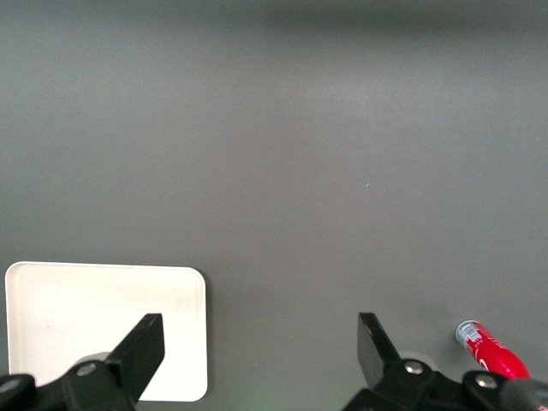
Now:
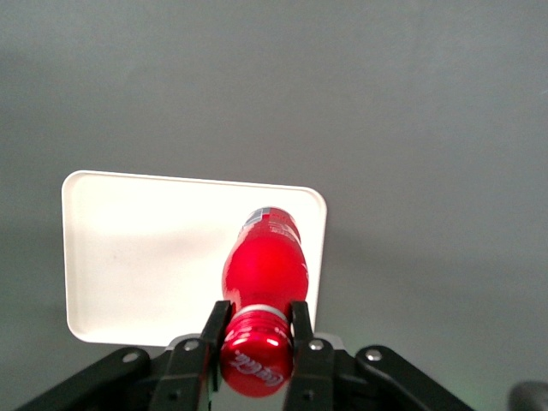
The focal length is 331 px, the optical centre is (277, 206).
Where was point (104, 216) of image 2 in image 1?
[38, 294]
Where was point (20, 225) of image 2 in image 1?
out of view
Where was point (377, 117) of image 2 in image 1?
[236, 212]
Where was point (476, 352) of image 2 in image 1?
[346, 395]
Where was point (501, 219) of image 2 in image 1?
[347, 284]
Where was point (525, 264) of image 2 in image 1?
hidden
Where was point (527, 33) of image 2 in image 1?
[342, 145]
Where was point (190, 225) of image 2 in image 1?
[103, 299]
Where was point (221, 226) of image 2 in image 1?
[126, 299]
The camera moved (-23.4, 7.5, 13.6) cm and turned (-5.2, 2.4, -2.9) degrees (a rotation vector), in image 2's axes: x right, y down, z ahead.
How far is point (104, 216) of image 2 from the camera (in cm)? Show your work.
Match in image 1: (38, 294)
Lens distortion: small
Without the rotation = (38, 294) rotated by (5.2, -2.4, 2.9) degrees = (17, 252)
Shift in x = 17 - 104 = -87 px
Pixels from centre = 17 - 277 = -260 px
Depth = (focal length × move right - pixels from centre × move ahead) / shift = (331 × (-23.4) - (-260) × 13.6) / (-87) = (-7745.4 - (-3536)) / (-87) = -4209.4 / (-87) = 48.4 cm
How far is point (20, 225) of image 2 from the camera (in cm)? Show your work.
Match in image 1: out of view, so can't triangulate
Depth by eye ≈ 47.7 cm
